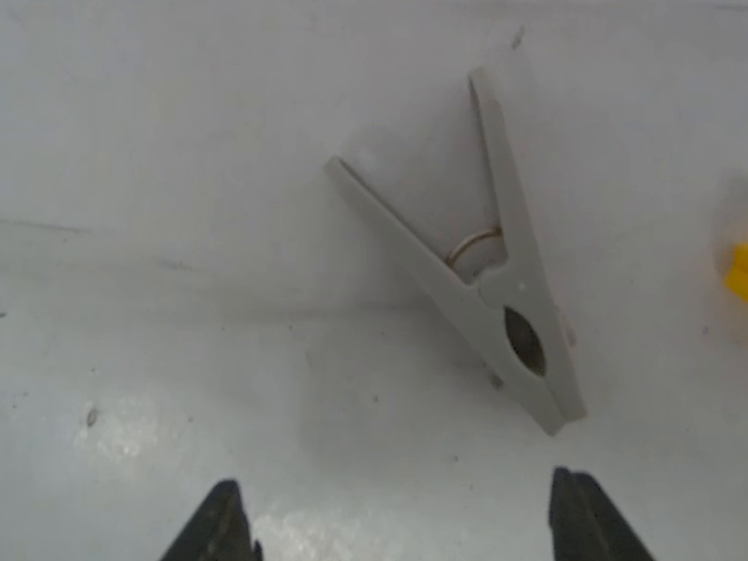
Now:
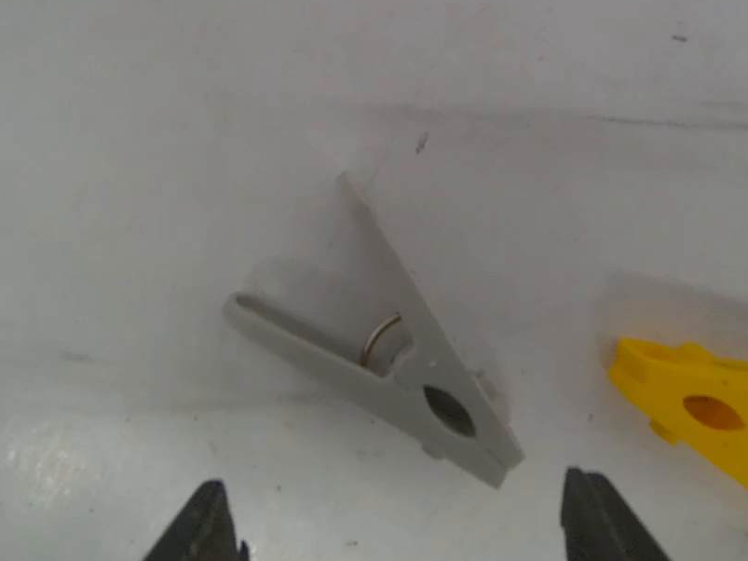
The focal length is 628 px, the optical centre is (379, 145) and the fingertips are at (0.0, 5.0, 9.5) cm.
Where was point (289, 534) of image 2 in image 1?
[387, 449]
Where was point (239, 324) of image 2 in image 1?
[345, 192]
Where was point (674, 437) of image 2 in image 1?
out of view
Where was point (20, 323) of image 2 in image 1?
[118, 231]
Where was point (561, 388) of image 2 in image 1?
[672, 297]
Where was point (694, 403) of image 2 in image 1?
out of view
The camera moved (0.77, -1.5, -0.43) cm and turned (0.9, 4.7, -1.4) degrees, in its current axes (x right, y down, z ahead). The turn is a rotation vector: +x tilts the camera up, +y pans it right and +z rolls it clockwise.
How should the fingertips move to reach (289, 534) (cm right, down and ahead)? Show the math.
Same point in image 1: (387, 449)
Lens distortion: small
Corrected for the turn = (387, 449) rotated by (-0.9, -4.7, 1.4) degrees = (328, 462)
Parallax in y = 462 - 534 = -72 px
Pixels from centre = 462 - 145 = 317 px
Depth = (focal length * move down - pixels from centre * move ahead) / parallax = (628 * (-1.5) - 317 * (-0.43)) / (-72) = (-942 - (-136.31)) / (-72) = -805.69 / (-72) = 11.2 cm
Right of the camera: about -1.6 cm
Down from the camera: about 6.5 cm
From the fingertips = (right, down, depth) - fingertips = (-1.6, 6.5, 11.2) - (0.0, 5.0, 9.5) = (-1.6, 1.5, 1.7) cm
Would the fingertips close on that exact spot? no
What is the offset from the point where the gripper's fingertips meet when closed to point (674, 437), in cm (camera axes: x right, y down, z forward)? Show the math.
Same point in image 1: out of view, so can't triangulate
Depth: about 11.3 cm
Right of the camera: about 5.3 cm
Down from the camera: about 4.9 cm
From the fingertips = (right, down, depth) - fingertips = (5.3, 4.9, 11.3) - (0.0, 5.0, 9.5) = (5.3, -0.1, 1.8) cm
Would the fingertips close on that exact spot? no
